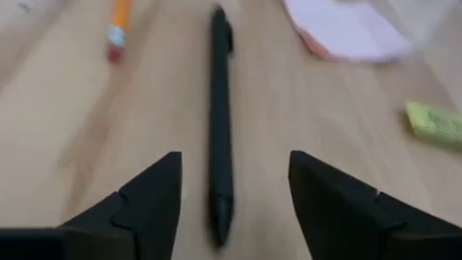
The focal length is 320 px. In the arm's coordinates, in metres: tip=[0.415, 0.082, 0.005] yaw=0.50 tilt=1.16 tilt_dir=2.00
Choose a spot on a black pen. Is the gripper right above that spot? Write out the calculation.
Black pen: at (220, 123)
Spot straight below the gripper: (228, 178)
Gap right in the picture ≈ -0.002 m
Gap up in the picture ≈ 0.027 m
Picture right, in the arm's axes = (cos(yaw), sin(yaw)) = (cos(0.50), sin(0.50)) = (0.878, 0.479)
Picture up, in the arm's axes = (-sin(yaw), cos(yaw)) = (-0.479, 0.878)
Move = gap right × picture right + gap up × picture up = -0.002 × (0.878, 0.479) + 0.027 × (-0.479, 0.878) = (-0.015, 0.023) m
Goal = tip + move = (0.415, 0.082) + (-0.015, 0.023) = (0.400, 0.105) m
Length of the move = √((-0.015)² + 0.023²) = 0.027 m
Lined up (within 0.02 m)? 0.027 ≥ 0.02, so no
